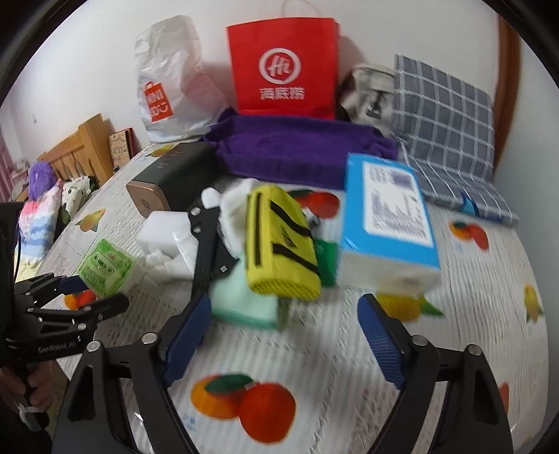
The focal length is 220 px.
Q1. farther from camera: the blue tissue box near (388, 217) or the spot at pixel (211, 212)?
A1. spot at pixel (211, 212)

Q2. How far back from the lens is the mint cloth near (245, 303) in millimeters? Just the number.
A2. 160

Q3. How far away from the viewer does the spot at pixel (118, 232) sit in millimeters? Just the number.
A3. 258

